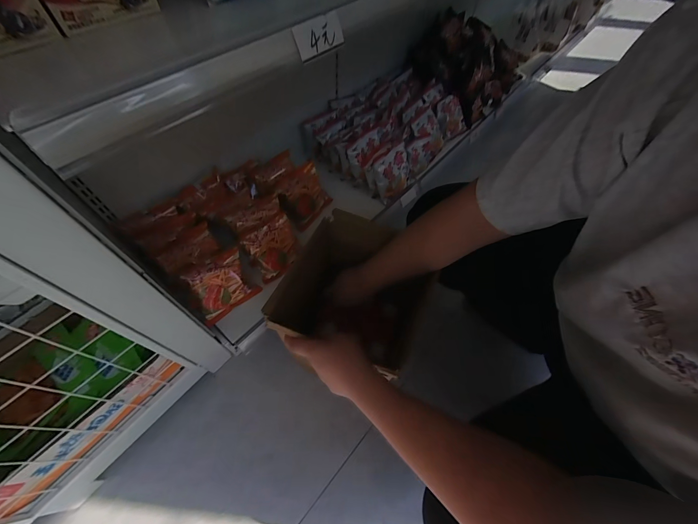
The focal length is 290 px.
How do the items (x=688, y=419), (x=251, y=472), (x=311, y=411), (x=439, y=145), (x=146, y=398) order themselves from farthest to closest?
(x=439, y=145) > (x=311, y=411) > (x=251, y=472) > (x=146, y=398) > (x=688, y=419)

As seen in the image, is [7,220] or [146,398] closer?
[7,220]

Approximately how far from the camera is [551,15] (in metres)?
1.515

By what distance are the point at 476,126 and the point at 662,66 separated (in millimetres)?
1041

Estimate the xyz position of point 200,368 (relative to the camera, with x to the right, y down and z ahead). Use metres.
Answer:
(-0.335, 0.239, 0.666)

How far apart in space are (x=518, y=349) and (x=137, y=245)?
965 millimetres

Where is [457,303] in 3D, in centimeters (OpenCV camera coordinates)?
(31.4, 11.9, 85.1)

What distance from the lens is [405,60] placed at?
1.055 metres

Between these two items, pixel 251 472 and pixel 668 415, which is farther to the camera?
pixel 251 472

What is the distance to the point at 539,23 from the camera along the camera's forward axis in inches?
58.79

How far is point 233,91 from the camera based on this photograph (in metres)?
0.328

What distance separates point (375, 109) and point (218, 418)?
0.987 meters

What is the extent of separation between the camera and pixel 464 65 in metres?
1.079

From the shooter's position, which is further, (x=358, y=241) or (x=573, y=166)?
(x=358, y=241)

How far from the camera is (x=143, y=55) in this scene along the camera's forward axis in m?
0.353

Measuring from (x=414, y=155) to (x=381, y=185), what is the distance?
14.8 centimetres

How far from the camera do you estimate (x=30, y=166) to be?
26.5 cm

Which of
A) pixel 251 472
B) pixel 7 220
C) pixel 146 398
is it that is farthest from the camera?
pixel 251 472

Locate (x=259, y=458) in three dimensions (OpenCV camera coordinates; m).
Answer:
(-0.199, 0.435, 0.656)

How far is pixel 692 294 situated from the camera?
0.211 metres

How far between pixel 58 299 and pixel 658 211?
23.22 inches

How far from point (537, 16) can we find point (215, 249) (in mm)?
1913

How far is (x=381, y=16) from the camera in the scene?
439 millimetres
